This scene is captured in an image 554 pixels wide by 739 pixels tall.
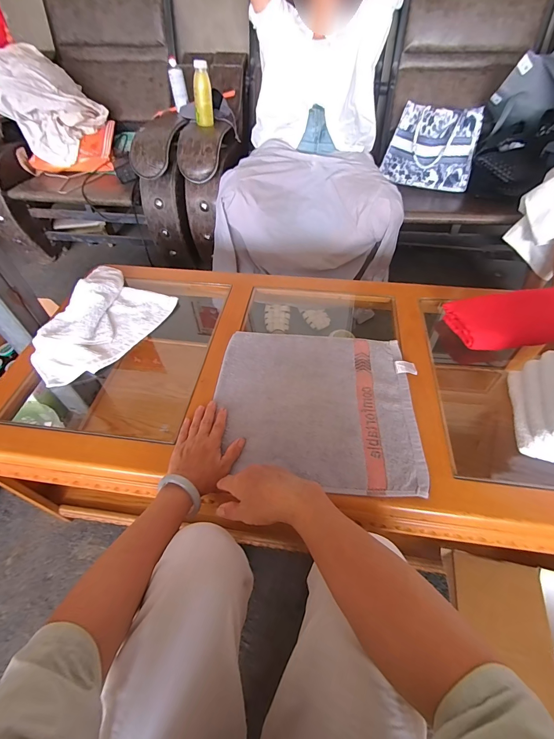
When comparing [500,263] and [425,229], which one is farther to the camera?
[500,263]

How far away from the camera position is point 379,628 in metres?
0.289

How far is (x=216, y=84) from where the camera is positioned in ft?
4.325

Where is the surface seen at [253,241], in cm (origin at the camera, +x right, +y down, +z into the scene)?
(-8.2, -43.7, 113.4)

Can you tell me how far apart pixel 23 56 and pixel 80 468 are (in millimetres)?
1605

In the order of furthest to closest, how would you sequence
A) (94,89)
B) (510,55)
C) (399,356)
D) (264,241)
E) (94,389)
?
(94,89) → (510,55) → (264,241) → (94,389) → (399,356)

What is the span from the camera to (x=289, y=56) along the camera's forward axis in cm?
119.8

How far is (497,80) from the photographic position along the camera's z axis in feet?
4.069

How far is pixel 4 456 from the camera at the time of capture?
56.8 cm

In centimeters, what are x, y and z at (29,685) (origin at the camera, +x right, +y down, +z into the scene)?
(-19.4, 24.7, 26.0)

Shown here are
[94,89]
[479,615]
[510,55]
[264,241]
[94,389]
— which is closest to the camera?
[479,615]

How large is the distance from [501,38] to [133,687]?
6.734 ft

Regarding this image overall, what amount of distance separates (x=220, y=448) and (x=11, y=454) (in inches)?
14.19

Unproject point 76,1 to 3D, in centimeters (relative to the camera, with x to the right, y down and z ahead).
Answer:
(-79.7, -146.0, 131.7)

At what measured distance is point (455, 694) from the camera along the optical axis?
250 millimetres

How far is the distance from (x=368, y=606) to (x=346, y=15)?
173.8cm

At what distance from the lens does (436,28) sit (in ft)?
4.121

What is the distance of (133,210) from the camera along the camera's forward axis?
1.243m

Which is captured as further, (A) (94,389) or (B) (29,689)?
(A) (94,389)

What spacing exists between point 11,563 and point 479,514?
3.352 ft

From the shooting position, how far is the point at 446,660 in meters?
0.262

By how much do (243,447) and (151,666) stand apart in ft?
0.928

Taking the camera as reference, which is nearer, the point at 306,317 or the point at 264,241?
the point at 264,241
